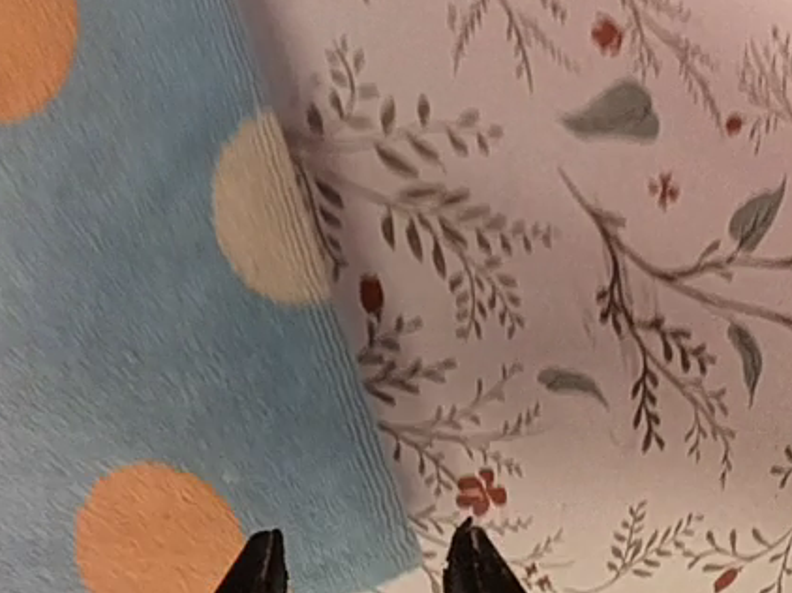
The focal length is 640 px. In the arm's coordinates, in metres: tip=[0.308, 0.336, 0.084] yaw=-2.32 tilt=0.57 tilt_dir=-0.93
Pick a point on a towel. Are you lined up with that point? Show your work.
Towel: at (81, 271)
Spot straight below the gripper: (339, 471)
Offset right in the image: about -0.061 m
Offset up in the image: about 0.050 m
Image right, in the arm's axes = (cos(yaw), sin(yaw)) = (cos(-2.32), sin(-2.32)) = (-0.681, -0.732)
Image up, in the arm's axes = (-sin(yaw), cos(yaw)) = (0.732, -0.681)
Move = offset right * image right + offset up * image up = -0.061 * (-0.681, -0.732) + 0.050 * (0.732, -0.681) = (0.078, 0.011) m
New position = tip + move = (0.308, 0.336) + (0.078, 0.011) = (0.386, 0.347) m
Length of the move = sqrt(0.078^2 + 0.011^2) = 0.079 m
Lined up (within 0.02 m)? 0.079 >= 0.02, so no
